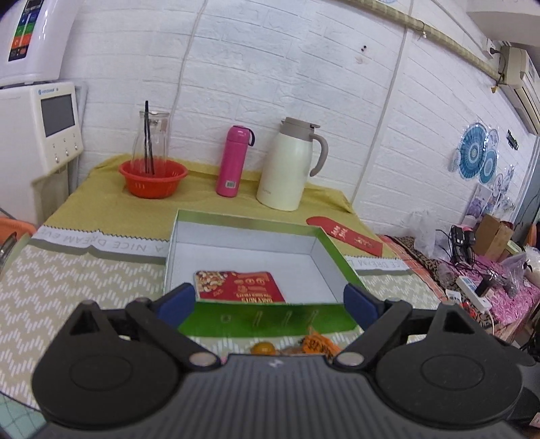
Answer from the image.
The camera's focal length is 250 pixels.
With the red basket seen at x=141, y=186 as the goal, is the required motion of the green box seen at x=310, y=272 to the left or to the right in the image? left
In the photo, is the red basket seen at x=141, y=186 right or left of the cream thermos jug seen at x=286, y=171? left
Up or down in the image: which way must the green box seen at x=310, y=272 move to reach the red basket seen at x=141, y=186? up
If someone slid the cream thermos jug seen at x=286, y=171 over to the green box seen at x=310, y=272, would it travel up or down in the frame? down
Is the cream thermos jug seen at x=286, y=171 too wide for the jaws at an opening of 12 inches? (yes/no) no
